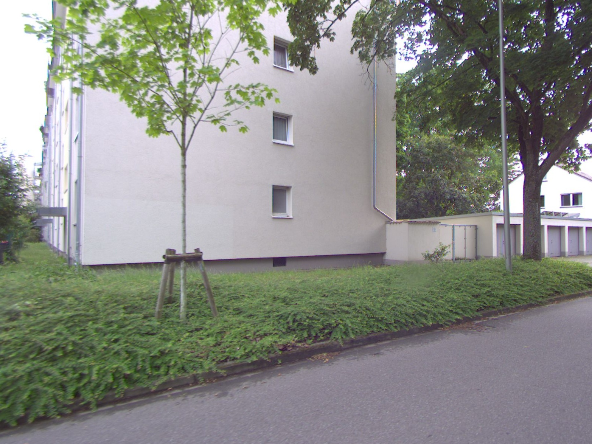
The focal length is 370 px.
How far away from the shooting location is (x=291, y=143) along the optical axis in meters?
14.5

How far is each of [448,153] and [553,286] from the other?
2149cm

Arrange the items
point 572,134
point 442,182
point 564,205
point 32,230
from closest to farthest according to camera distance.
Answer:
point 572,134 → point 442,182 → point 564,205 → point 32,230

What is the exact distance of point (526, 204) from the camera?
11403 millimetres

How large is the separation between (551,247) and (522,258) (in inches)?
598

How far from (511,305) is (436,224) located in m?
10.4

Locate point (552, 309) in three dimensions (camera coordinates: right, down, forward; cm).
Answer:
(511, 169, 716)

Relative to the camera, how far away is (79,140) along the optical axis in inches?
431

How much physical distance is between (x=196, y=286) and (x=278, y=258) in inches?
328

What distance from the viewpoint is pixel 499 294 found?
24.9 ft

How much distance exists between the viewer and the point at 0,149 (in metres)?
10.9

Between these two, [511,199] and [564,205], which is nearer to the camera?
[564,205]

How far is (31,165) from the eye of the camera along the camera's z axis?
77158 millimetres

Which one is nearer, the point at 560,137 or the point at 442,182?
the point at 560,137

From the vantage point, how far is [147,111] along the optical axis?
166 inches

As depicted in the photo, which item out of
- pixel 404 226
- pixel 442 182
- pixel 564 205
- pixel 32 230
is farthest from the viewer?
pixel 32 230

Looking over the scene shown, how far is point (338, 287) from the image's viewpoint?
20.9 feet

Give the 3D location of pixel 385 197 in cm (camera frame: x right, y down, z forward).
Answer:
(427, -109, 1753)

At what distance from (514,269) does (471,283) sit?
259 cm

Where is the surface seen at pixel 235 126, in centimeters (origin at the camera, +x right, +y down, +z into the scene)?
(-79, -121, 496)

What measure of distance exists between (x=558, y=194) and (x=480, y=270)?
38.6 meters

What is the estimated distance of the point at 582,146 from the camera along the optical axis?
1227 centimetres

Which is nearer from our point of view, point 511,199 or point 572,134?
point 572,134
